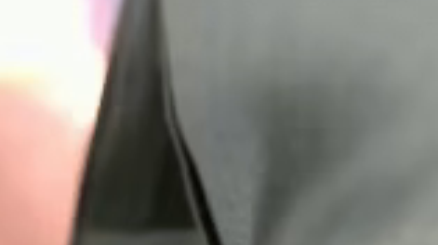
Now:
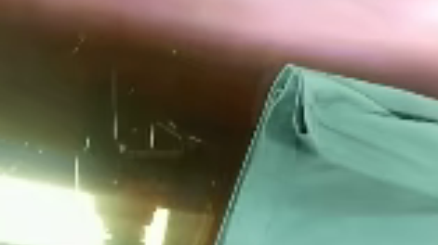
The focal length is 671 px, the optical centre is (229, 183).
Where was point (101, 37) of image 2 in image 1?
out of view
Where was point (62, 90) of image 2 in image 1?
out of view
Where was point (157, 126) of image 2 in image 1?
out of view
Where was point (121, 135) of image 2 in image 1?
out of view
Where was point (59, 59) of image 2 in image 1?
out of view
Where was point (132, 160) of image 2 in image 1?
out of view
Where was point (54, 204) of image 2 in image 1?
out of view
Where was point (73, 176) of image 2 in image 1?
out of view
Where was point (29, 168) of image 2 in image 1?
out of view
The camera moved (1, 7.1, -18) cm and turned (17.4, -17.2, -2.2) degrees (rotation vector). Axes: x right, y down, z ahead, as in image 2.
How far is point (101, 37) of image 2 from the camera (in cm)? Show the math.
Same point in image 1: out of view, so can't triangulate
Depth ≈ 34.8 cm
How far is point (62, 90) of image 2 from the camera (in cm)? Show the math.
Same point in image 1: out of view, so can't triangulate
Depth ≈ 34.9 cm
